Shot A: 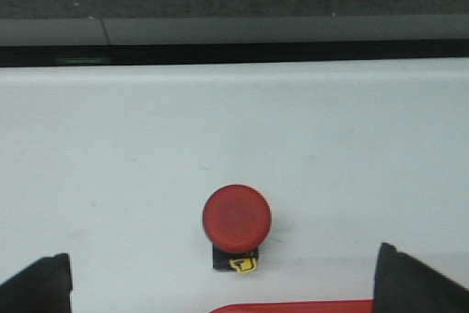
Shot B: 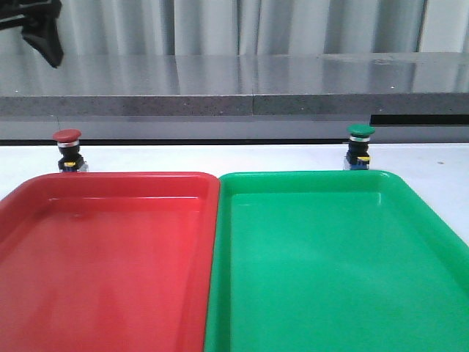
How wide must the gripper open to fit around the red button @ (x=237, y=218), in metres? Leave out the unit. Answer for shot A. 0.036
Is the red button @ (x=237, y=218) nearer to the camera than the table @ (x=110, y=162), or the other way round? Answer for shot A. red button
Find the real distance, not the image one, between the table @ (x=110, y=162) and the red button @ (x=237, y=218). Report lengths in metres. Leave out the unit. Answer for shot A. 0.129
